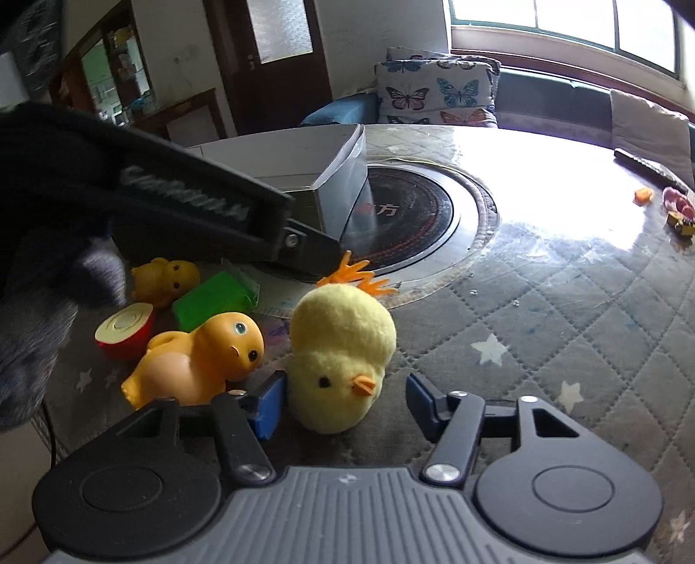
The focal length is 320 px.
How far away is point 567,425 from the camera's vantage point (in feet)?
0.216

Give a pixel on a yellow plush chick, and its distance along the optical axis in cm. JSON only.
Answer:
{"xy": [343, 352], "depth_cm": 13.6}

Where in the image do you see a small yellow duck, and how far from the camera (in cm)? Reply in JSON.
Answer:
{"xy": [167, 278], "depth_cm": 24.0}

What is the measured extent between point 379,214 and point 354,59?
1.896m

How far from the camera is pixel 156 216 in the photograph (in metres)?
0.061

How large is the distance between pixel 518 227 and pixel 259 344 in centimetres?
25.1

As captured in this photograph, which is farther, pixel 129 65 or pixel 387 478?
pixel 129 65

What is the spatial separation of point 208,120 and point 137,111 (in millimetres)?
685

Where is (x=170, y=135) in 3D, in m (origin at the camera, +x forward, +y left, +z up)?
(2.345, 1.607, 1.513)

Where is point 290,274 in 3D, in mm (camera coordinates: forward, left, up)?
(271, 47, 22)

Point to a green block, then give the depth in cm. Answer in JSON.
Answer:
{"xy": [213, 304], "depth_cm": 21.6}

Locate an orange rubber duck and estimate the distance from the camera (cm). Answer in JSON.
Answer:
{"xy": [196, 360], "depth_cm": 16.9}

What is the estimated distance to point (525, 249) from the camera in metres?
0.248

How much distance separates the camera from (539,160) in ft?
1.266

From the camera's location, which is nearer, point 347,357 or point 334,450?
point 347,357

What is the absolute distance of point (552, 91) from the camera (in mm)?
1212

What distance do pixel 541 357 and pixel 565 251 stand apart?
0.127 metres

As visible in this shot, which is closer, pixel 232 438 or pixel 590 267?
pixel 232 438

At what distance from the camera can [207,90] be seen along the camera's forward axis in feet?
6.322

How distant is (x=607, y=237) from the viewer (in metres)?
0.244

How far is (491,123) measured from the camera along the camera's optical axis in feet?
4.150
